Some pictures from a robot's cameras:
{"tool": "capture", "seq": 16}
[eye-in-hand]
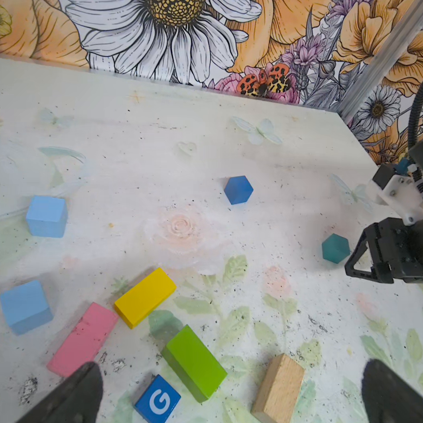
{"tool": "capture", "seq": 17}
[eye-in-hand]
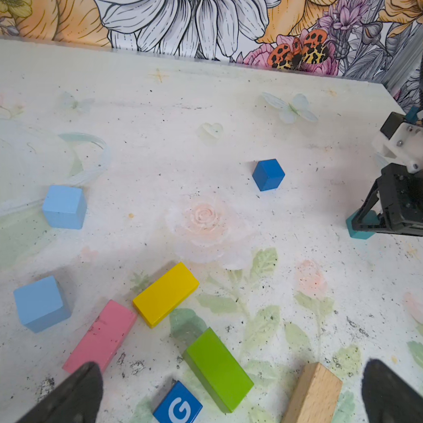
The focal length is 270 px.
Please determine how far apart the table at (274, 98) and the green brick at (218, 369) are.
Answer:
18.2 inches
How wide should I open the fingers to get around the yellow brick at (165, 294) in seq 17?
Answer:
1.3 inches
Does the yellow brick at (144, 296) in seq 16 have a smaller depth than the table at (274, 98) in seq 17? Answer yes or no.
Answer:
yes
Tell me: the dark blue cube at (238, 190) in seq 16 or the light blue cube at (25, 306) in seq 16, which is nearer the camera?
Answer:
the light blue cube
